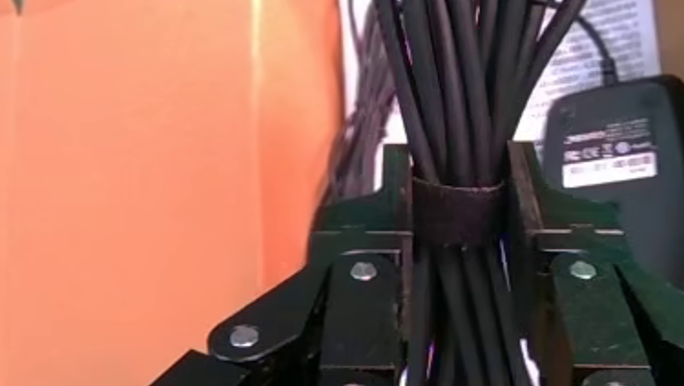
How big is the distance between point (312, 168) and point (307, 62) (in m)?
0.05

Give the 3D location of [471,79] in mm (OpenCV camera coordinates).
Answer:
(24, -21, 147)

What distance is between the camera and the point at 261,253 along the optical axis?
12.67 inches

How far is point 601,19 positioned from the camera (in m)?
0.27

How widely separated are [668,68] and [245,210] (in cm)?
17.1

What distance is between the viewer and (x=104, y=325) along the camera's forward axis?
377 mm

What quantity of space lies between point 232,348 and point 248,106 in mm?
227

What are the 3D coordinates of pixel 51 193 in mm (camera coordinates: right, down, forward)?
(-143, 0, 409)

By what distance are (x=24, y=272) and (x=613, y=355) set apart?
373 millimetres

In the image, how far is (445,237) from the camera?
15.3 cm

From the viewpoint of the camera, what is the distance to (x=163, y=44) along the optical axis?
0.36 m

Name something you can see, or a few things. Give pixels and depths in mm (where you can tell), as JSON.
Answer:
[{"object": "data cable", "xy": [460, 57]}, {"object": "mouse", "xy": [633, 173], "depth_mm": 241}]

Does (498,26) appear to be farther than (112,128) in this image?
No

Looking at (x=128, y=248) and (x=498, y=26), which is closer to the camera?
(x=498, y=26)

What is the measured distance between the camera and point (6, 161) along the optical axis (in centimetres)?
43.6

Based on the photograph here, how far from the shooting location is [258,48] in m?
0.33

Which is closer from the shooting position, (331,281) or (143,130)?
(331,281)

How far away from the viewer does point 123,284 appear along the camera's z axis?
14.60 inches
